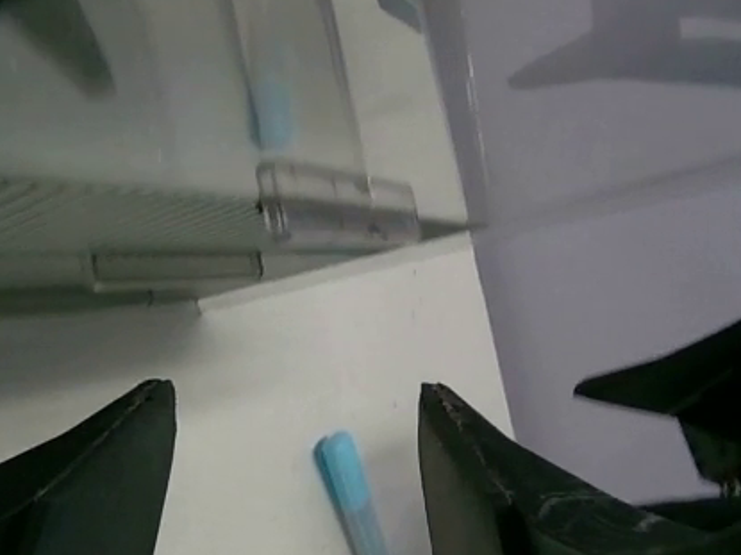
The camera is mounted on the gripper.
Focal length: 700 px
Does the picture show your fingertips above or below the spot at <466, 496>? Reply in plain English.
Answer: In the picture, the fingertips are above the spot at <466, 496>.
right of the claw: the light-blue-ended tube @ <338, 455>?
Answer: yes
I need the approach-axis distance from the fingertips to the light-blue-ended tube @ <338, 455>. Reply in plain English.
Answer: Along the tool axis, the light-blue-ended tube @ <338, 455> sits beyond the tool tip by 12.1 cm.
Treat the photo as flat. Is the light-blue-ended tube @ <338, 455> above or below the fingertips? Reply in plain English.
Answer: In the photo, the light-blue-ended tube @ <338, 455> is below the fingertips.
